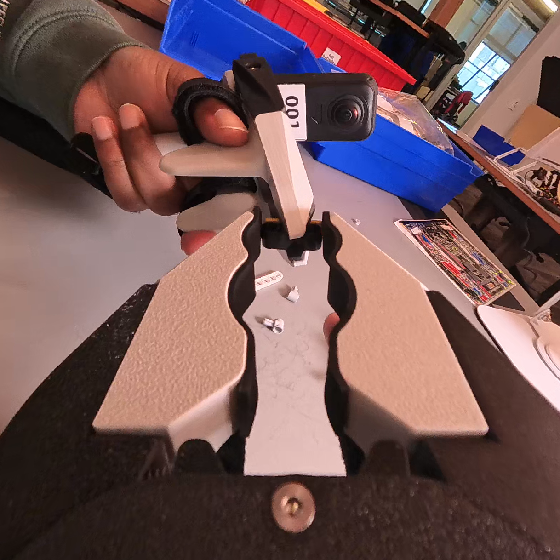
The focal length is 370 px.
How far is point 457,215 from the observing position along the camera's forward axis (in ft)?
2.37

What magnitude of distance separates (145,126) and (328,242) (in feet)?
0.42

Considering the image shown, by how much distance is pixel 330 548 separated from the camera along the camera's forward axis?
49 mm

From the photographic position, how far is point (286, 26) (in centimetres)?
70.1

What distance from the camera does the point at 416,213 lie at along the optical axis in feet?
1.97

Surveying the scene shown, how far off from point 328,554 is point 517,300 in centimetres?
62.0

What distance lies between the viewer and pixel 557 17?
3.95 meters

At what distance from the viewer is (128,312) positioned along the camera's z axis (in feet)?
0.29

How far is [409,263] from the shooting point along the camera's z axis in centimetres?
45.5

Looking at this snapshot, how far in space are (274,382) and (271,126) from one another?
15.4 centimetres

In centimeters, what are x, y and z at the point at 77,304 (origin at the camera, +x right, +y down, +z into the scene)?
(-11.1, 1.1, 21.1)

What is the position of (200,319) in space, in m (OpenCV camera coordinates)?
(-0.018, 0.008, 0.086)

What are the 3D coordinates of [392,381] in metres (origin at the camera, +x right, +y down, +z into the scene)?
(0.022, 0.019, 0.072)

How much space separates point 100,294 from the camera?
22.2cm

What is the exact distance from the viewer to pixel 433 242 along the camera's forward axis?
546 mm

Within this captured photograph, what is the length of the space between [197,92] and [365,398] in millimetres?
151
